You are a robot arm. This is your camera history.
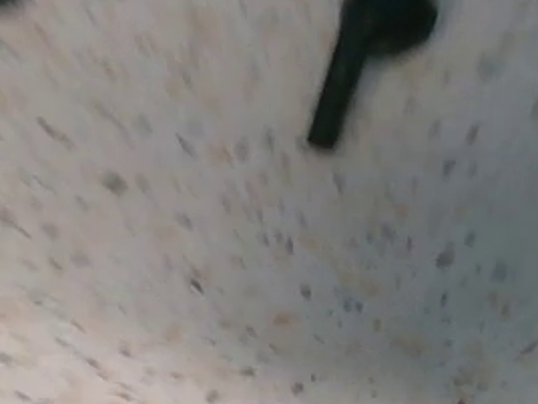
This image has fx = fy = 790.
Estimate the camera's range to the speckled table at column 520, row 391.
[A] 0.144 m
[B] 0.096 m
[A]
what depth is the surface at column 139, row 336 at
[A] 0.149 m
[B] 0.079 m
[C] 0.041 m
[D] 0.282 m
[A]
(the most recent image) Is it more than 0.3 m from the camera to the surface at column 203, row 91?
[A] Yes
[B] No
[B]
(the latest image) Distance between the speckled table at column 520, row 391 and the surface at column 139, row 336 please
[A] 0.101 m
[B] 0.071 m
[B]
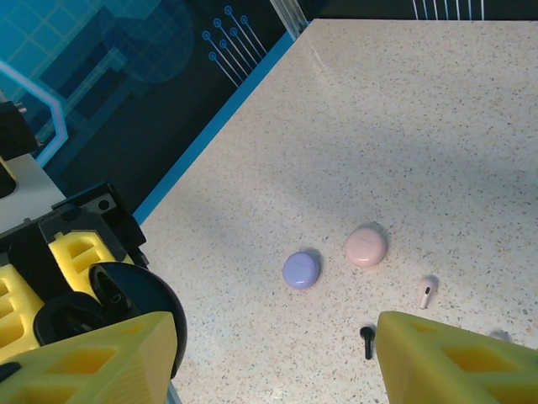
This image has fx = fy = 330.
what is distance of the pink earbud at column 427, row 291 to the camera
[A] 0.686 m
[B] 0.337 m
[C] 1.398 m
[B]
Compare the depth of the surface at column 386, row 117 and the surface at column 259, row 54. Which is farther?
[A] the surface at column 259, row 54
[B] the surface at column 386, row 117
[A]
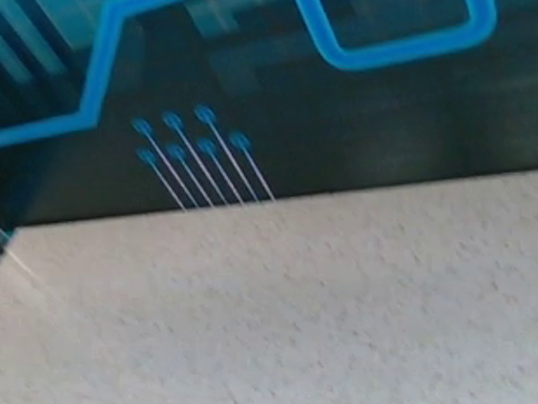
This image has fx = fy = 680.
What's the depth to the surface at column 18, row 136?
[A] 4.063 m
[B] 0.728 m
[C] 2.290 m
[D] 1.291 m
[B]
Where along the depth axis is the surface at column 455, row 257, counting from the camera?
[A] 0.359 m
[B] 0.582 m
[B]
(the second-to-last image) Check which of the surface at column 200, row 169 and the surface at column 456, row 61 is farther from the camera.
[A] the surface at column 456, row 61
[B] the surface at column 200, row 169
[B]
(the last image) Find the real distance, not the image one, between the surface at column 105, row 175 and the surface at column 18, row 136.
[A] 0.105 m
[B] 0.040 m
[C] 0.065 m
[A]
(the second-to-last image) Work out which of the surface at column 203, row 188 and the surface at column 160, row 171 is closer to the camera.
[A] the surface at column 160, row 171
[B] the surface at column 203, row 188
[B]
